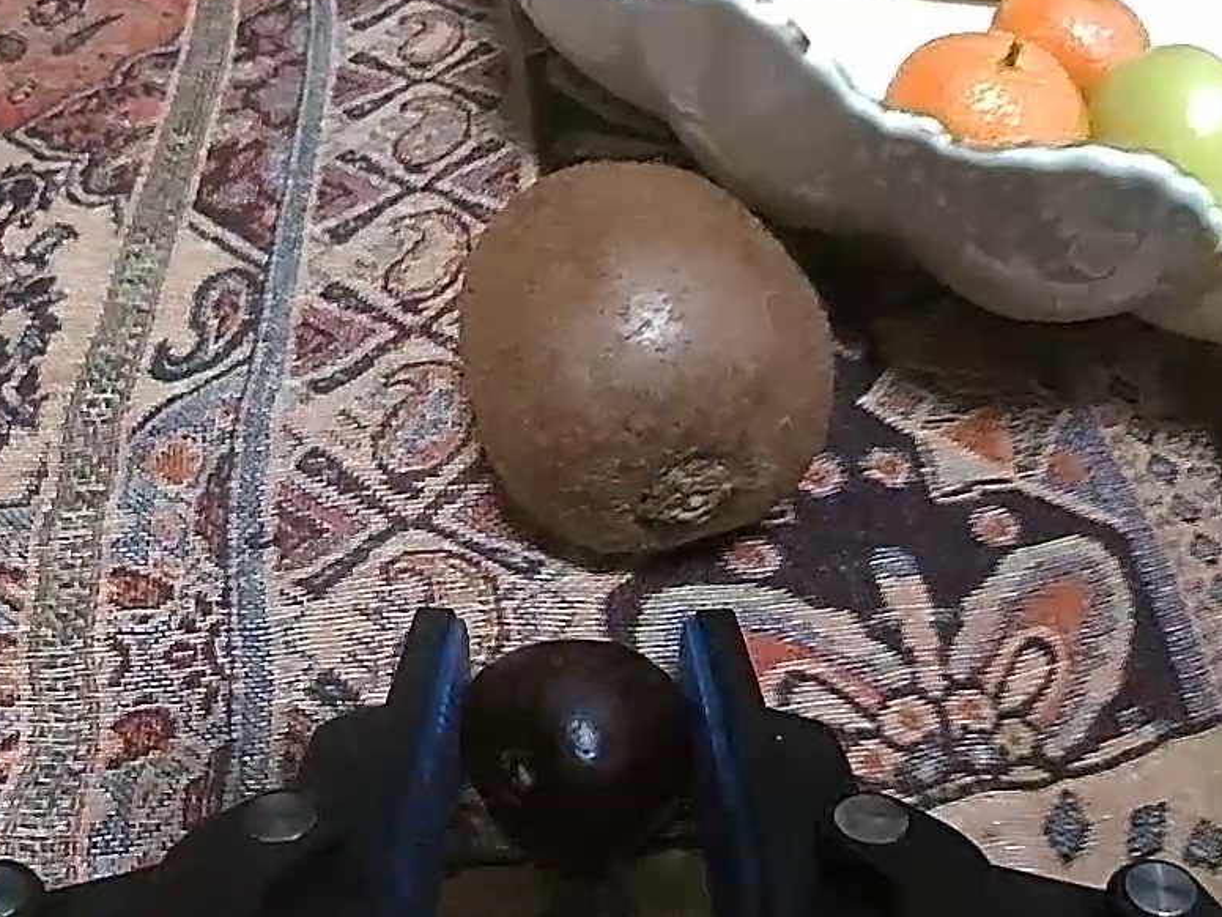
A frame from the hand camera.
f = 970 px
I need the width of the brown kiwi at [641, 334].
approx. 0.052 m

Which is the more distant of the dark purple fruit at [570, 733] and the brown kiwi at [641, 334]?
the brown kiwi

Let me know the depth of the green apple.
approx. 0.169 m

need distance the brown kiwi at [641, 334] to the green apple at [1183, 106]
approx. 0.139 m

